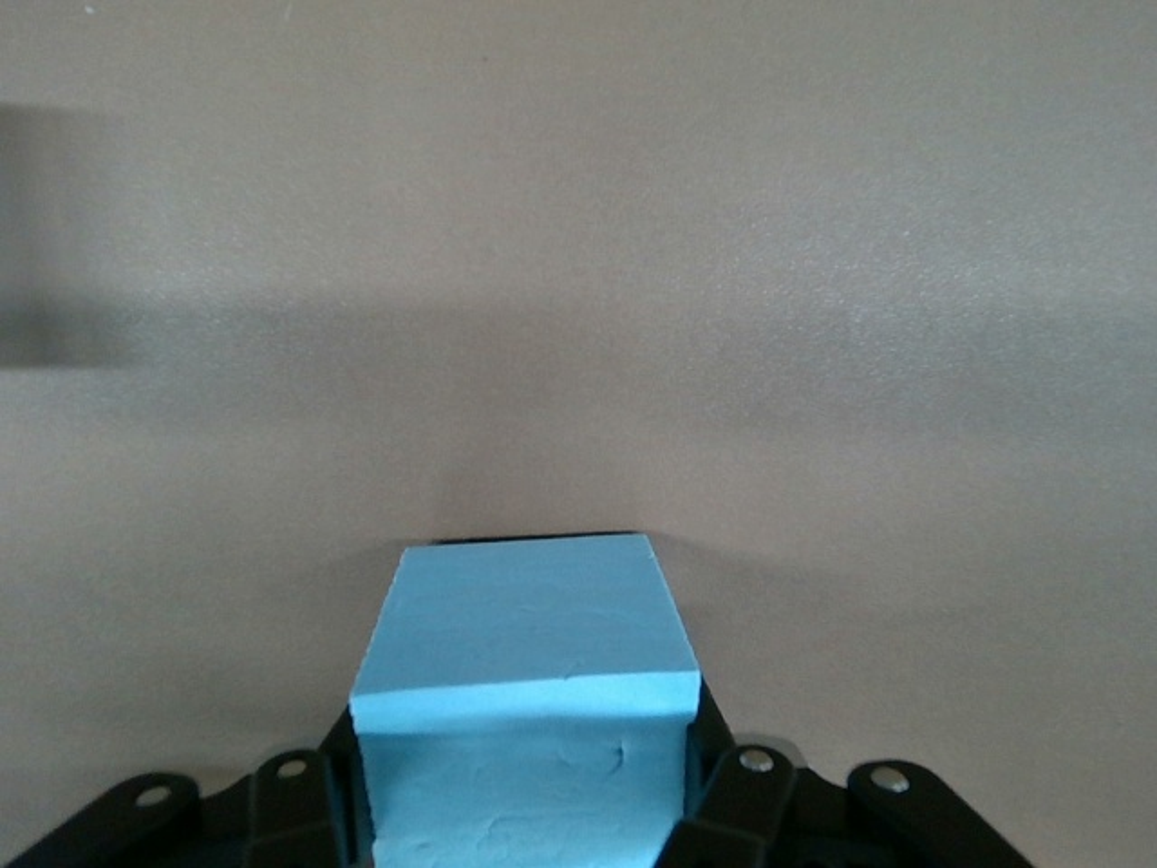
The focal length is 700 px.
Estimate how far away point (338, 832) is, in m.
0.092
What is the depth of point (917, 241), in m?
0.169
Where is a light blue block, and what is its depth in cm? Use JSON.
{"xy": [525, 704], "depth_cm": 12.2}
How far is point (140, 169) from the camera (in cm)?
16.7
